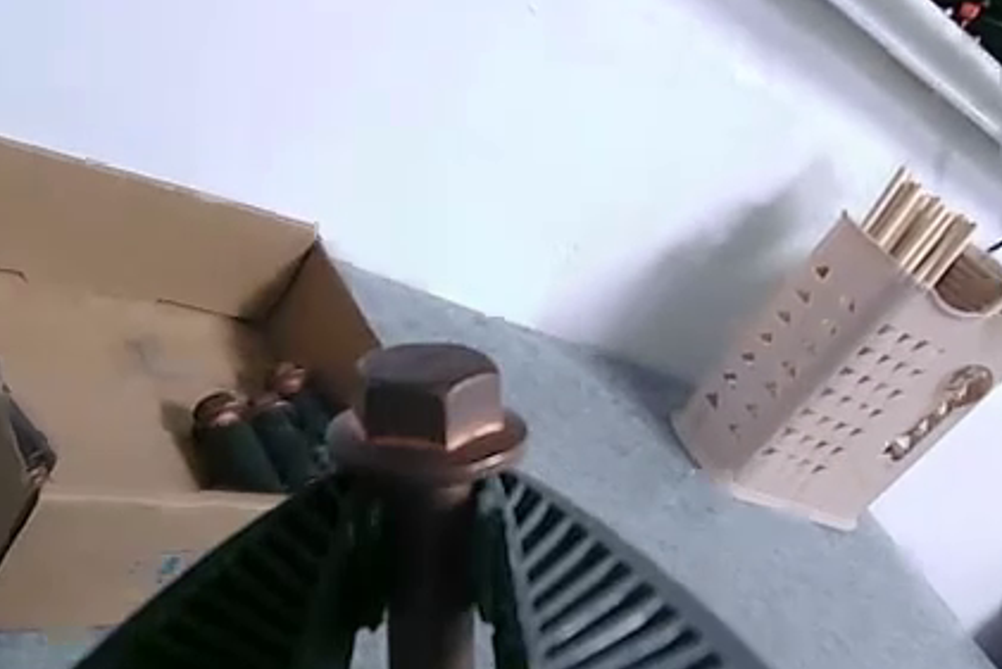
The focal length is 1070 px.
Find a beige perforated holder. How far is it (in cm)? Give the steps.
Position in the image: (834, 389)
Edge pixels: (742, 497), (970, 247)
Size in pixels = √((970 − 742)² + (497 − 247)²) = 338 px
Actual size ≈ 19.4 cm
Distance = focal length × actual size ÷ size in pixels = 1070 × 19.4 ÷ 338 = 61.4 cm
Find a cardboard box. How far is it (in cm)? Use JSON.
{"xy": [89, 291], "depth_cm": 39.5}
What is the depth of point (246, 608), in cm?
10.6
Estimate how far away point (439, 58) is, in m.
0.502
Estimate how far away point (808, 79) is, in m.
0.599
